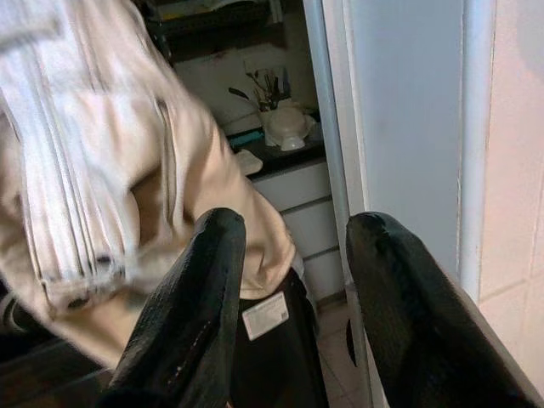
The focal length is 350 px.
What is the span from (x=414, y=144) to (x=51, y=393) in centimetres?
46.6

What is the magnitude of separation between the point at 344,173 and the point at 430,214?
0.383 feet

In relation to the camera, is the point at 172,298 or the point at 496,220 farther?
the point at 496,220

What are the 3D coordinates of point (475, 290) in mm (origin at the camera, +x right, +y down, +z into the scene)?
(164, 73, 270)

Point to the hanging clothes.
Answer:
[101, 186]

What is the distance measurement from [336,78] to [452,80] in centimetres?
13.7

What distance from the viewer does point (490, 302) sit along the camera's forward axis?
0.918 ft

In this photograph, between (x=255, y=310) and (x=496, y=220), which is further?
(x=255, y=310)

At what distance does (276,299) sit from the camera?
0.461 meters

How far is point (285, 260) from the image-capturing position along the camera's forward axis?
45.4cm

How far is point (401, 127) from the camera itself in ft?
0.934

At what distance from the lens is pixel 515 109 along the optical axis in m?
0.217

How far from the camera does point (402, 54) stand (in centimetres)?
26.2

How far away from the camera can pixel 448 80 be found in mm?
226

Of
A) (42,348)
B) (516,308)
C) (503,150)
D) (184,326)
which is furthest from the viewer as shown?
(42,348)

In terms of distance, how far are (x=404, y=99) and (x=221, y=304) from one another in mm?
258

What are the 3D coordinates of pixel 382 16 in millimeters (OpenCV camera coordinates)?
(91, -146, 274)

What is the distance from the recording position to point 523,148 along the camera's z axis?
230mm
